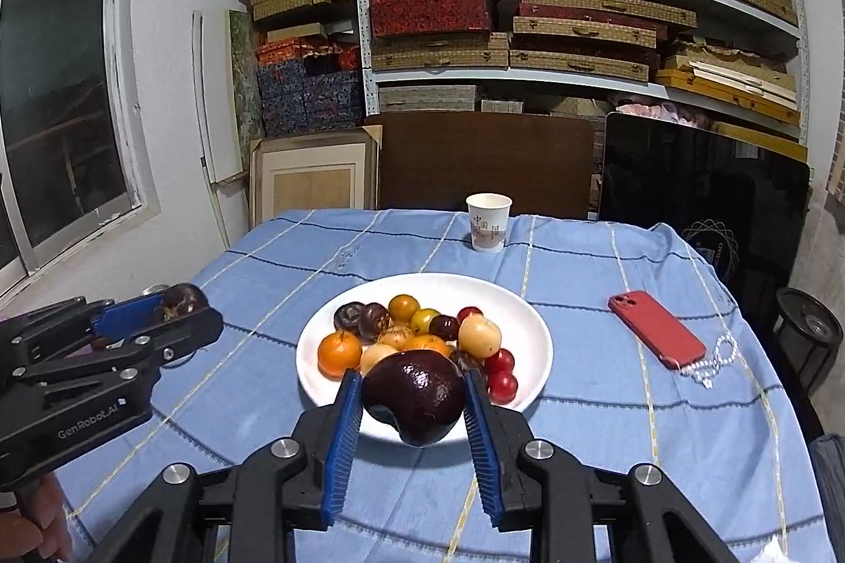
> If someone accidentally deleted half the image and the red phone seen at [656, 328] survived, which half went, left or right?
Left.
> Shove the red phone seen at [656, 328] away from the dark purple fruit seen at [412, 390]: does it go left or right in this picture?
Right.
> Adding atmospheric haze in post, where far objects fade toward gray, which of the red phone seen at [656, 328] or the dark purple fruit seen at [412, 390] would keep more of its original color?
The dark purple fruit.
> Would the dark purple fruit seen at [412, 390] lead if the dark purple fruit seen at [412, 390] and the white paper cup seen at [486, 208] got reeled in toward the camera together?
Yes.
